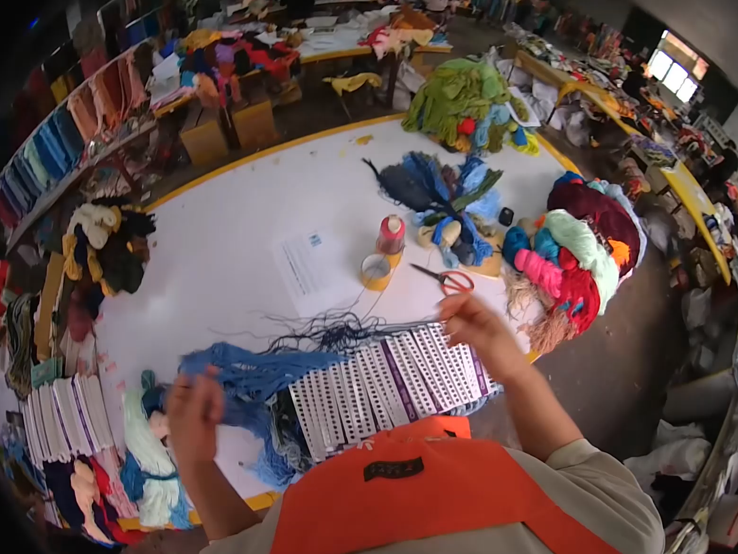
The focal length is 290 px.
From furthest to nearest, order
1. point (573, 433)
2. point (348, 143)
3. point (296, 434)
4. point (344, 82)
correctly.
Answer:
point (344, 82) > point (348, 143) > point (296, 434) > point (573, 433)

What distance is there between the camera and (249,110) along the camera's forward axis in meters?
1.842

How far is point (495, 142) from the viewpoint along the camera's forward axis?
1.152 m

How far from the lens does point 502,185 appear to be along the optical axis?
3.580 feet

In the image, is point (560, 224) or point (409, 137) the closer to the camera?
point (560, 224)

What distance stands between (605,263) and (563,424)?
0.693 metres

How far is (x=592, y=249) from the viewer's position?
2.297 feet

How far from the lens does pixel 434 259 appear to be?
910 millimetres

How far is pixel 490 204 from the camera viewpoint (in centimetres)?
102.4

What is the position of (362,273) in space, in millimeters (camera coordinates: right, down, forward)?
(-17, -11, 833)

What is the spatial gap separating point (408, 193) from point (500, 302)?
497mm

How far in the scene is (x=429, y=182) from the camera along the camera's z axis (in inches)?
39.96

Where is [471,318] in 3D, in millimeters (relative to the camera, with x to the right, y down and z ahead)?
(133, 54, 361)

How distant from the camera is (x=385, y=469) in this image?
0.800 ft

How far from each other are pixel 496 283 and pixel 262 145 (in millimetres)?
2245

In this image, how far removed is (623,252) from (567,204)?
0.943ft

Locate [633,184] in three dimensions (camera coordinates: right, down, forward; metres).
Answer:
(2.436, -0.891, 1.773)

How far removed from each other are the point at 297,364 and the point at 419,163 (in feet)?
2.835

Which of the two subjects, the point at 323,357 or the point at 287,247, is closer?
the point at 323,357

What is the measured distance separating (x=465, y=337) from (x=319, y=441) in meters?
0.438

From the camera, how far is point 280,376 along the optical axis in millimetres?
723

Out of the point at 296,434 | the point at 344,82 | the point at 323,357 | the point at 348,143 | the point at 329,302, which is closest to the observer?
the point at 296,434
